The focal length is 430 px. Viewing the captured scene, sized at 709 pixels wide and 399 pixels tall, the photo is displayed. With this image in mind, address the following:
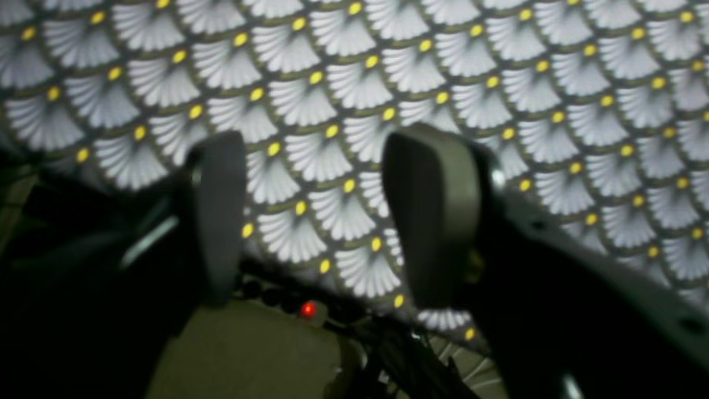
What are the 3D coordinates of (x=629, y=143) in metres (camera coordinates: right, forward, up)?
(0.141, 0.225, 0.029)

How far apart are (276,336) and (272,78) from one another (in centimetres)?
82.3

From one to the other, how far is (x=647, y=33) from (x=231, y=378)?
0.93 meters

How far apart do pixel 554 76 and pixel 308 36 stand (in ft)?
0.41

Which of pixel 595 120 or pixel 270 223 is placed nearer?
pixel 270 223

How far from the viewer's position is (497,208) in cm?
8.3

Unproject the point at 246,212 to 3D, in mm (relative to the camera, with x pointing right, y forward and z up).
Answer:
(-50, 192, -6)

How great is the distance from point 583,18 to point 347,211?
0.16 metres

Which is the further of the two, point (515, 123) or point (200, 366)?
point (200, 366)

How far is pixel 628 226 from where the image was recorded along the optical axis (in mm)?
225

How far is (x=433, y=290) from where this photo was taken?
9.3cm

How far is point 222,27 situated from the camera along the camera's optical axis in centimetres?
18.9

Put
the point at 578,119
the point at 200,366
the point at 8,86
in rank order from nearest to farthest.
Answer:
the point at 8,86 → the point at 578,119 → the point at 200,366

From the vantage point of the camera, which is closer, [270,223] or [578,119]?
[270,223]

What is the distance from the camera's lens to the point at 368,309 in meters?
0.21

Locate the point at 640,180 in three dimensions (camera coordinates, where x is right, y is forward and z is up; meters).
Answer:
(0.147, 0.226, 0.010)

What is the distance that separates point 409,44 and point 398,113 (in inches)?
1.35

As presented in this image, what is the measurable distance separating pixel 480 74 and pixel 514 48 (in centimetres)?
2.3

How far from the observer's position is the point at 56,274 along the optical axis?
62 mm

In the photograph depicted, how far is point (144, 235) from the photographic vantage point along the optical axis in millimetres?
74

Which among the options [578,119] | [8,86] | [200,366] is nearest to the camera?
[8,86]

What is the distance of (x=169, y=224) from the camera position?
80mm

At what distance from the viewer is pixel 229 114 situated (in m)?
0.19
